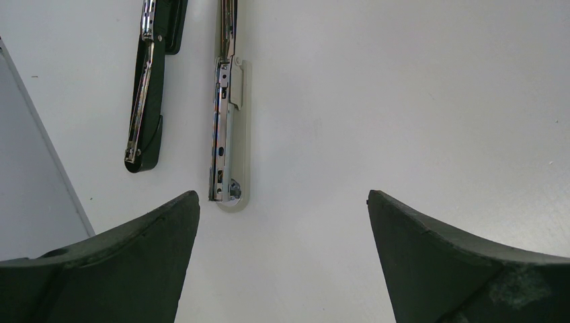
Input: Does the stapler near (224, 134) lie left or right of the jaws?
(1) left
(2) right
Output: 1
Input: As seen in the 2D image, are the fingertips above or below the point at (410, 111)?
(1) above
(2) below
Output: 2
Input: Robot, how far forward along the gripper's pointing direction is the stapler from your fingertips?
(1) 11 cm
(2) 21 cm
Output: 1
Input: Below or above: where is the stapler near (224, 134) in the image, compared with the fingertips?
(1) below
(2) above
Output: 2
